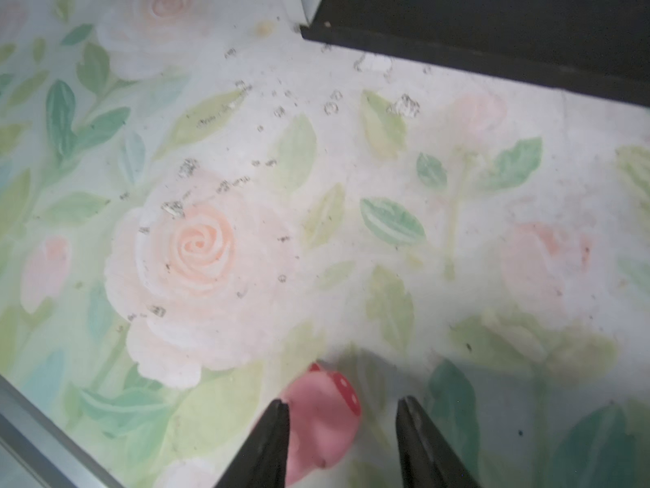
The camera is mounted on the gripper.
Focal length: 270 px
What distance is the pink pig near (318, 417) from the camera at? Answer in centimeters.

about 10.3 centimeters

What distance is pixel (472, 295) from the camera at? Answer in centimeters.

about 12.4 centimeters

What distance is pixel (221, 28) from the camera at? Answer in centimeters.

about 19.3 centimeters

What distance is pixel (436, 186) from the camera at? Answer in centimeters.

about 13.9 centimeters

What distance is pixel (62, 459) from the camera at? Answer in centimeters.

about 14.1 centimeters

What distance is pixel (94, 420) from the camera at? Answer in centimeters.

about 14.3 centimeters

